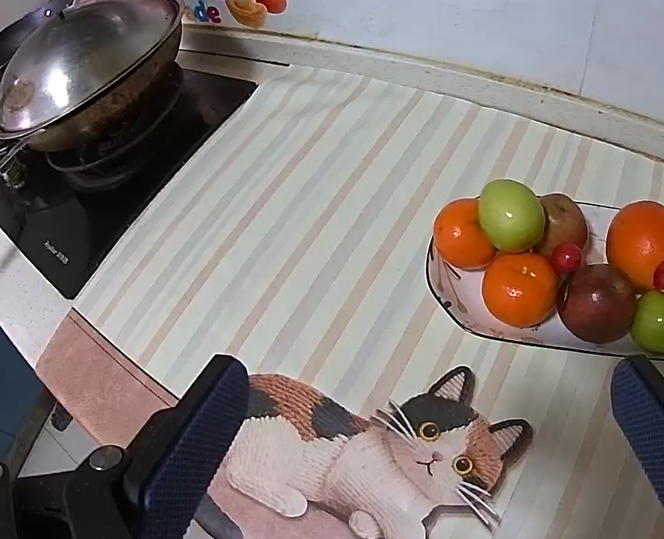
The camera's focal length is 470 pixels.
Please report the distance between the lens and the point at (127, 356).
About 460mm
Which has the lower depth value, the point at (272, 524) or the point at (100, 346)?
The point at (272, 524)
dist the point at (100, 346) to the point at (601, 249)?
About 531mm
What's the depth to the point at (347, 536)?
About 330mm
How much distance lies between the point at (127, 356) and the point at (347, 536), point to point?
About 282mm
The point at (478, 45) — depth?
About 491mm
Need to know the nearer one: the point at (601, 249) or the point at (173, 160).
The point at (601, 249)
